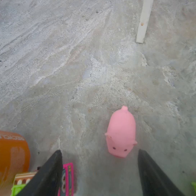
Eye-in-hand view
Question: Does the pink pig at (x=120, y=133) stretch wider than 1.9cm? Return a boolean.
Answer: True

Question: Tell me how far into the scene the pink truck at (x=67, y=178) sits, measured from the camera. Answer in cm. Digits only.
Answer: 12.2

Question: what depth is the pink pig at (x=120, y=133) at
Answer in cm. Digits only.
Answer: 12.4

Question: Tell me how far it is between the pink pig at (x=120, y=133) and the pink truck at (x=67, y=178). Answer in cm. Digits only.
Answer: 6.8

